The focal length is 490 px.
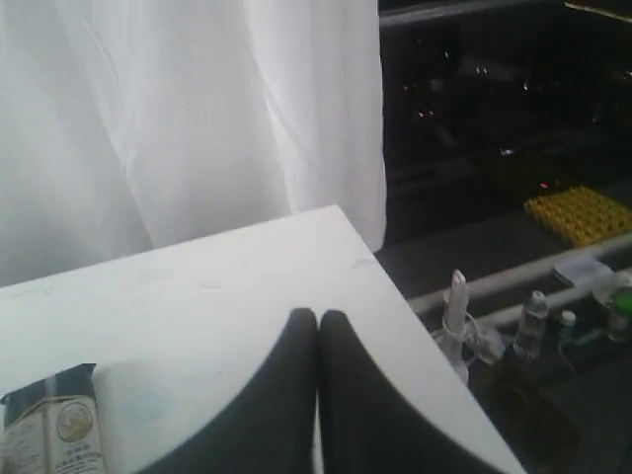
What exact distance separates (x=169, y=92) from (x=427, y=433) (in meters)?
0.710

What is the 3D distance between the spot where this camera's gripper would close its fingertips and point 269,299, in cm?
53.5

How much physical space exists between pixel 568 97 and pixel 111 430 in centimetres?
283.7

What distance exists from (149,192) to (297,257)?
0.879 ft

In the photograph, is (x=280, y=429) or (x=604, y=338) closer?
(x=280, y=429)

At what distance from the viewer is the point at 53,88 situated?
2.148 feet

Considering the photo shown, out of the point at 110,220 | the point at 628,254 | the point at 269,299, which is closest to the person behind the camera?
the point at 269,299

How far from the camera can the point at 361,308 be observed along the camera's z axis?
62.5 centimetres

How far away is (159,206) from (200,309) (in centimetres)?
24.0

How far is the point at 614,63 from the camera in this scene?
2419 mm

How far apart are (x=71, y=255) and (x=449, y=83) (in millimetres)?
2469

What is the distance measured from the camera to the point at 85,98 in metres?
0.674

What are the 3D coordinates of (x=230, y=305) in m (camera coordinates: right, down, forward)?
(-0.111, 0.118, 0.640)

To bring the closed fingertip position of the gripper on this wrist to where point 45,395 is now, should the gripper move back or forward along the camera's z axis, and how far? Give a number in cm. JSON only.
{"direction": "forward", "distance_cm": 37.4}

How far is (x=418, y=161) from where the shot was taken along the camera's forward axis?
2588 millimetres

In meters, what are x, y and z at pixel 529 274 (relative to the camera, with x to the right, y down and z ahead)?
(0.770, 0.209, 1.754)

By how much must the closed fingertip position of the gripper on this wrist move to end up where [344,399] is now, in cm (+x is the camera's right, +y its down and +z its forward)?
(0.5, -0.3, -4.2)

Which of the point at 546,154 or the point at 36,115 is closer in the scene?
the point at 36,115

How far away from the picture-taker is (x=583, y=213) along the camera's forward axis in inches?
83.79

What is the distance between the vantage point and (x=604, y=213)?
83.41 inches

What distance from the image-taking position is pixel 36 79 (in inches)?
25.25

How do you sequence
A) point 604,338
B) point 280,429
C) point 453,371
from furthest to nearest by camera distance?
point 604,338, point 453,371, point 280,429

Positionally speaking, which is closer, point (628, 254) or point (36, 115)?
point (36, 115)

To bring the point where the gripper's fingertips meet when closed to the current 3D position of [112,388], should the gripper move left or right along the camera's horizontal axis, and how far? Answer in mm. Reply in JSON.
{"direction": "left", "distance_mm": 224}

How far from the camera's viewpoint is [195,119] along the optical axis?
2.443ft

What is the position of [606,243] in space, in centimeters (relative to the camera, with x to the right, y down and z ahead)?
(113.7, 10.8, 191.2)

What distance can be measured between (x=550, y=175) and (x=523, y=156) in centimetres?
21.0
